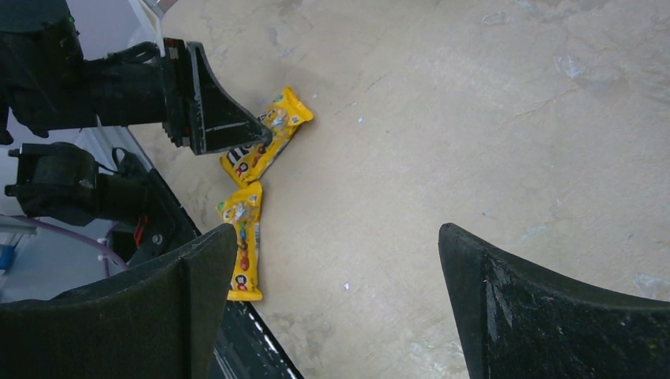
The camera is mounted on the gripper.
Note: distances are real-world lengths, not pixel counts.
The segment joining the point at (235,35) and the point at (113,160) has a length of 299 millimeters.
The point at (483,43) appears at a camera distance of 303 millimeters.
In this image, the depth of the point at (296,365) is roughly 334 millimeters.
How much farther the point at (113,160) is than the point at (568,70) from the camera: 306 millimeters.
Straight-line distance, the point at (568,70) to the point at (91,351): 326 millimeters.
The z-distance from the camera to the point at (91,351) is 62 millimeters.
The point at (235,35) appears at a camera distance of 487 millimeters.
